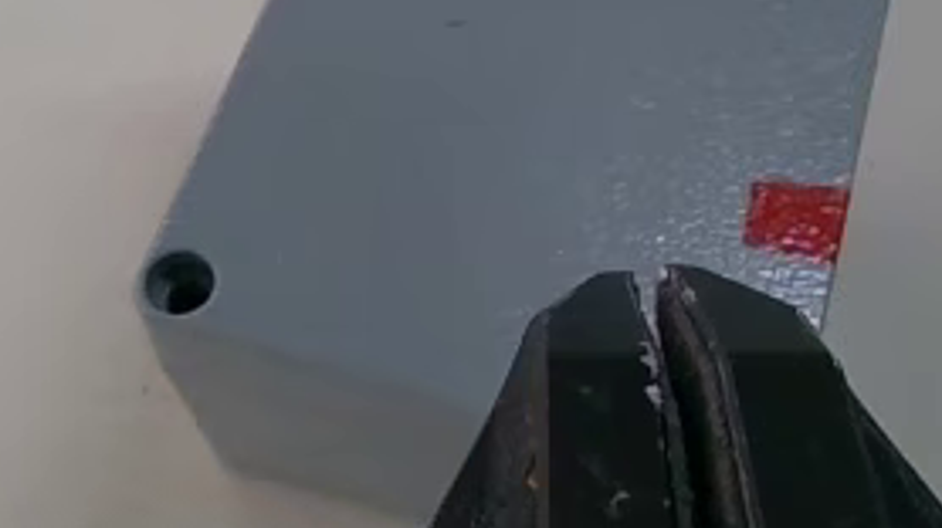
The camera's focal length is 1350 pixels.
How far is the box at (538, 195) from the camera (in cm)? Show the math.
Actual size ≈ 6.9 cm
Edge pixels: (218, 107), (832, 276)
Apparent size = √((832 - 218)² + (276 - 107)²) = 637 px
Depth = focal length · actual size / apparent size = 1350 · 6.9 / 637 = 14.6 cm
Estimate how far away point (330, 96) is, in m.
0.15
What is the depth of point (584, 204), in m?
0.15
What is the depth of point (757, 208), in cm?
14.8
